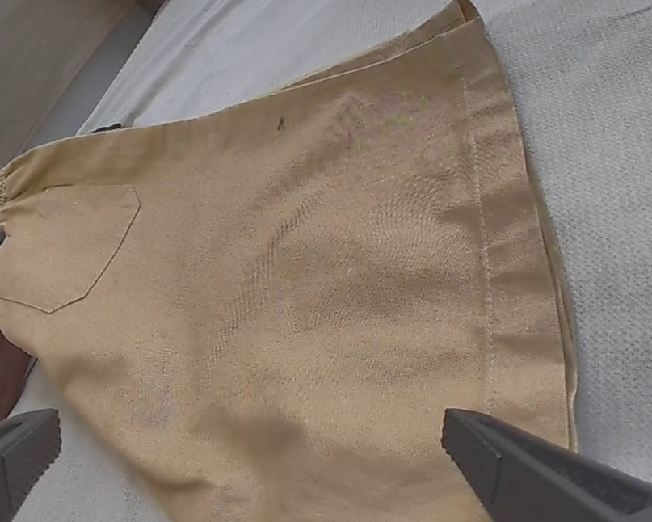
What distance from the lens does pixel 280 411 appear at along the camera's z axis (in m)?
0.16

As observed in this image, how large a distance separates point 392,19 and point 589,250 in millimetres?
216

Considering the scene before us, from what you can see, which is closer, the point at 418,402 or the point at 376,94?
the point at 418,402

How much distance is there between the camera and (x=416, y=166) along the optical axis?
0.616ft

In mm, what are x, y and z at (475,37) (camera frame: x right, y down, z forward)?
(76, -104, 183)

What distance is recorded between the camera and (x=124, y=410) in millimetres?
204

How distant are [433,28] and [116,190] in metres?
0.26

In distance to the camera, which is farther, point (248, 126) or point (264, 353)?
point (248, 126)

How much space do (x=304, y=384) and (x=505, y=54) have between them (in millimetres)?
178

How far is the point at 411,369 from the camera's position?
149 mm

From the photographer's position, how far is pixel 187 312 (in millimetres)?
225

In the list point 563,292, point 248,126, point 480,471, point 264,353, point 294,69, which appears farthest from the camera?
point 294,69

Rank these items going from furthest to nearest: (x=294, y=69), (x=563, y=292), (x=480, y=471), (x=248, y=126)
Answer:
(x=294, y=69)
(x=248, y=126)
(x=563, y=292)
(x=480, y=471)

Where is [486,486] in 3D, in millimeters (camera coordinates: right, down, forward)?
(34, 46, 81)

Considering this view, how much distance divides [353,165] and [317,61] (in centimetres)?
14.3

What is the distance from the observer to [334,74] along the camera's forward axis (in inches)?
9.25

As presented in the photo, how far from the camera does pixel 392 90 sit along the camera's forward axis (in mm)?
208

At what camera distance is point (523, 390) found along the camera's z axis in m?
0.12

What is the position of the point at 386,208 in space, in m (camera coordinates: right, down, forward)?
(0.027, -0.023, 0.187)

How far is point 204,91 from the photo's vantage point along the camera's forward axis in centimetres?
43.7

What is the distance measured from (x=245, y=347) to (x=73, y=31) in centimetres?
119.8

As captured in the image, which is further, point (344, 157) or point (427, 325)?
point (344, 157)

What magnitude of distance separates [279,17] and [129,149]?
0.23m
